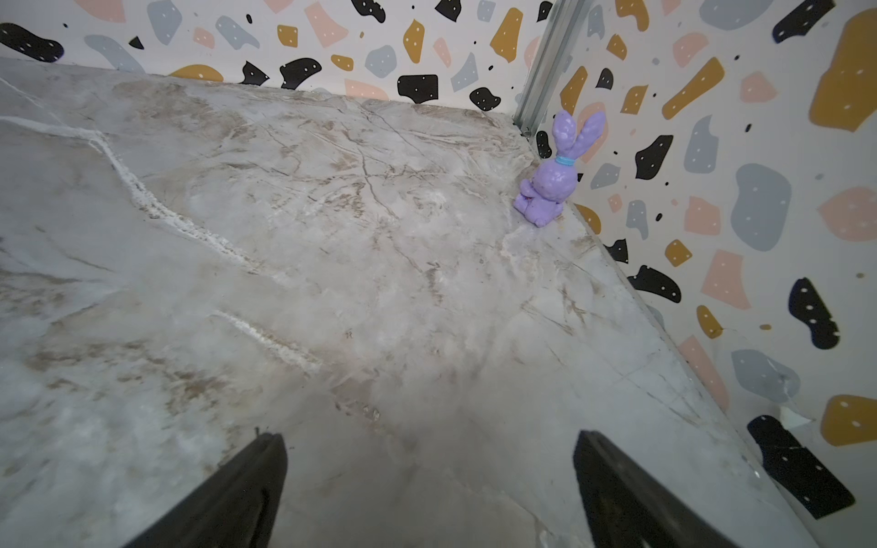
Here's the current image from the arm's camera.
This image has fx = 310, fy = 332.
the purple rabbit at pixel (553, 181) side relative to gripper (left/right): right
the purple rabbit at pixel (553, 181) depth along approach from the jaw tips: 8in
